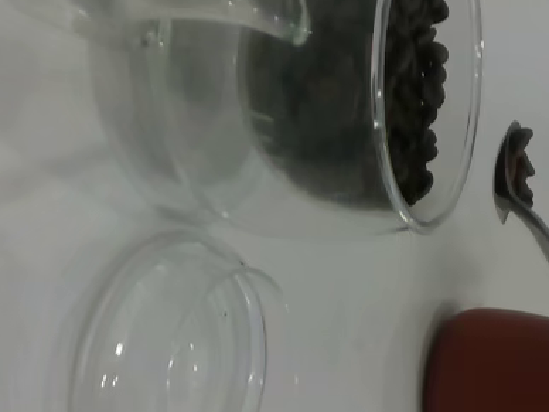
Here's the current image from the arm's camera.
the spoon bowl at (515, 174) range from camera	219 millimetres
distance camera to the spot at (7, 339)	222 millimetres
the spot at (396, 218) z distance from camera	228 millimetres
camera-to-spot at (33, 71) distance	227 millimetres
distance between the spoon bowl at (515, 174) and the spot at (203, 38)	95 millimetres
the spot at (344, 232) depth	382 millimetres
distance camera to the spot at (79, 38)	241 millimetres
